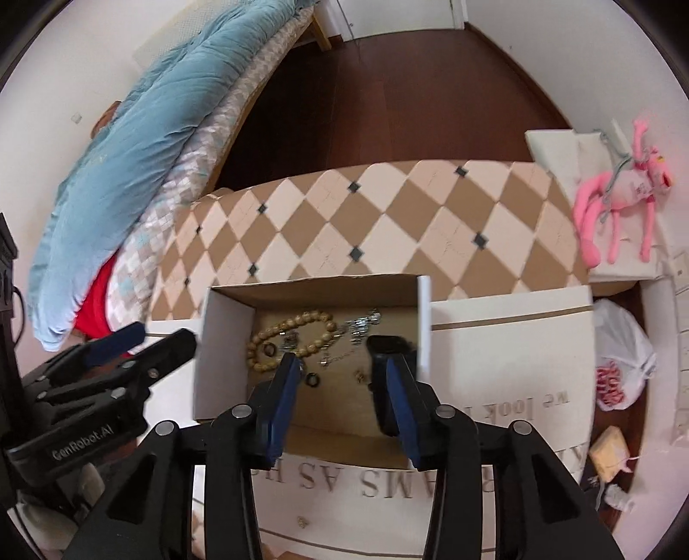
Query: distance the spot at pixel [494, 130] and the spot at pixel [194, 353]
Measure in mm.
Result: About 1131 millimeters.
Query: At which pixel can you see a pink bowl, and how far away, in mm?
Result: Not in frame.
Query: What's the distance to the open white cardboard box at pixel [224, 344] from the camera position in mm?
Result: About 225 millimeters.
